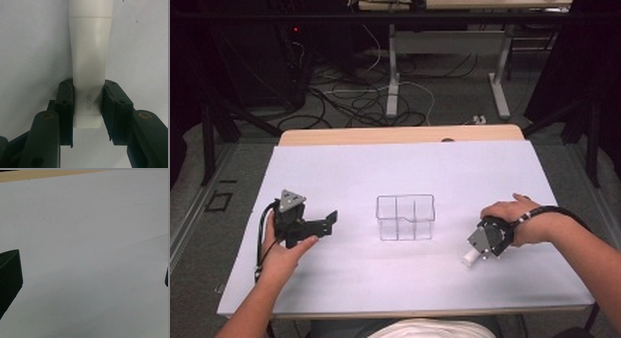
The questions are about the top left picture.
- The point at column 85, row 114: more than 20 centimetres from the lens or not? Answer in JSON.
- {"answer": false}
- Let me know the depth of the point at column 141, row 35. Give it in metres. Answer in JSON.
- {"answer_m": 0.111}
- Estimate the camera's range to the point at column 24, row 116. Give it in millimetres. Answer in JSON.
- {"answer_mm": 118}
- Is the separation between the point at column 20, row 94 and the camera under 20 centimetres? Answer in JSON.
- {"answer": true}
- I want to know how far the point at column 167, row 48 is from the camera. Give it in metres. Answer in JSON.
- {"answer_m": 0.119}
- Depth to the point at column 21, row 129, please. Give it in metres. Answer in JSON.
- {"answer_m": 0.122}
